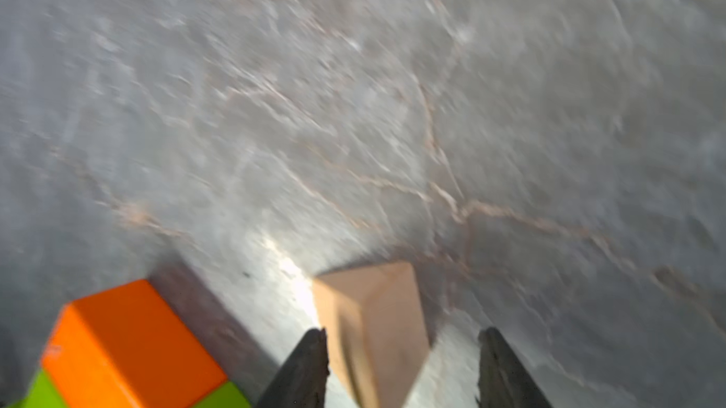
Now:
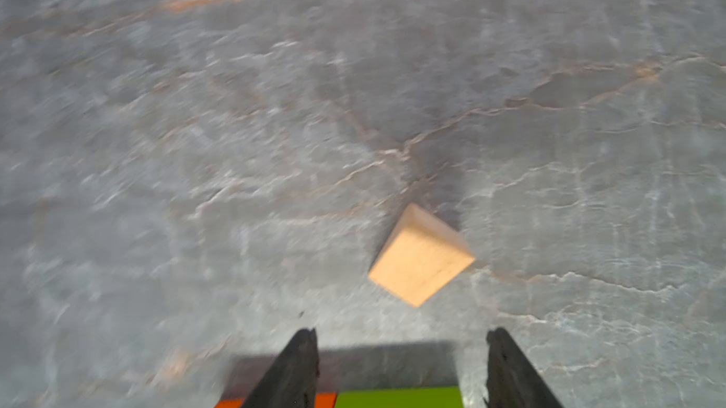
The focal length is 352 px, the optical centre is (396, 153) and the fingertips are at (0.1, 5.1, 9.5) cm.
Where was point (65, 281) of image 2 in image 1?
[111, 70]
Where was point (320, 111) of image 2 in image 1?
[400, 82]
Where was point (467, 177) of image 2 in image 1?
[520, 313]
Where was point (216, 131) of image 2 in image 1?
[287, 25]
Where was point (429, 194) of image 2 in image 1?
[456, 286]
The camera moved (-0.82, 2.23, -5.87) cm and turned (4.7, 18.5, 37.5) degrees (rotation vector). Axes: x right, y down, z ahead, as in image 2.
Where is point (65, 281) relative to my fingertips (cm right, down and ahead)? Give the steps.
In image 1: (111, 70)
Lens distortion: small
Without the rotation = (111, 70) rotated by (-4.7, -18.5, -37.5) degrees = (-129, 392)
Disparity in x = -129 - 65 = -194 px
Pixels from centre = -129 - 396 = -525 px
Depth = (focal length × move right - pixels from centre × move ahead) / disparity = (352 × (-0.82) - (-525) × (-5.87)) / (-194) = (-288.64 - 3081.75) / (-194) = -3370.39 / (-194) = 17.4 cm
Right of the camera ≈ -16.5 cm
Down from the camera ≈ 6.0 cm
Offset = (right, down, depth) - fingertips = (-16.5, 6.0, 17.4) - (0.1, 5.1, 9.5) = (-16.6, 0.9, 7.9) cm
Would closing now pinch that exact spot? no
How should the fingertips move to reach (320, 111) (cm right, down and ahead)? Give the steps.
In image 1: (400, 82)
Lens distortion: small
Without the rotation = (400, 82) rotated by (-4.7, -18.5, -37.5) degrees = (253, 157)
Disparity in x = 253 - 320 = -67 px
Pixels from centre = 253 - 396 = -143 px
Depth = (focal length × move right - pixels from centre × move ahead) / disparity = (352 × (-0.82) - (-143) × (-5.87)) / (-67) = (-288.64 - 839.41) / (-67) = -1128.05 / (-67) = 16.8 cm
Right of the camera = (x - centre x) × depth / focal length = (320 - 396) × 16.8 / 352 = -3.6 cm
Down from the camera = (y - centre y) × depth / focal length = (111 - 153) × 16.8 / 352 = -2.0 cm
Offset = (right, down, depth) - fingertips = (-3.6, -2.0, 16.8) - (0.1, 5.1, 9.5) = (-3.7, -7.1, 7.3) cm
Would closing now pinch that exact spot? no
